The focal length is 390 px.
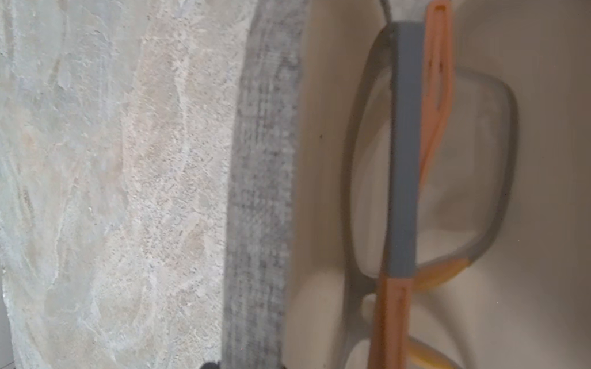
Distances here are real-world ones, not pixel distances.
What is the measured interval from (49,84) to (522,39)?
252mm

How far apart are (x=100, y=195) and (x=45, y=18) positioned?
10.8 cm

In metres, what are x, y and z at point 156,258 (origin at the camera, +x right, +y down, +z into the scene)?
(-0.079, 0.039, 0.210)

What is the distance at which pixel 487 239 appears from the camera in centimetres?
11.7

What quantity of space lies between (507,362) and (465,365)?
0.011m

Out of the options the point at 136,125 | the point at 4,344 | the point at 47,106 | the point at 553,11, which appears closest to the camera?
the point at 553,11

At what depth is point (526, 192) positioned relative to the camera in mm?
111

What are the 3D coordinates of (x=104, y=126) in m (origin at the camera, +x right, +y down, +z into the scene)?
(-0.110, -0.031, 0.207)

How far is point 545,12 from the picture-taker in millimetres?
97

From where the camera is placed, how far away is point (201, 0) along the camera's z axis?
0.149 metres

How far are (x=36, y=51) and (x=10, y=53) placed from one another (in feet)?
0.138

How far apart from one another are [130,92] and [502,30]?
161 millimetres

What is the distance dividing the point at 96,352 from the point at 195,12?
24.9cm

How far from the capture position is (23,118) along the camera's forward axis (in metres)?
0.261

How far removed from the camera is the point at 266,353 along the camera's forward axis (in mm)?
63

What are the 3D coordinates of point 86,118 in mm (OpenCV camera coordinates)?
(-126, -37, 215)

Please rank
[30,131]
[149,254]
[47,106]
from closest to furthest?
[149,254]
[47,106]
[30,131]

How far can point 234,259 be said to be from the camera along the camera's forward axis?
0.214 feet

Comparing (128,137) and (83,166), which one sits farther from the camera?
(83,166)

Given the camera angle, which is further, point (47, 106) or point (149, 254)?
point (47, 106)

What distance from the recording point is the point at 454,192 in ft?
0.385

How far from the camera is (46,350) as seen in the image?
338 mm

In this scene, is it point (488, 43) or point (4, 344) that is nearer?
point (488, 43)
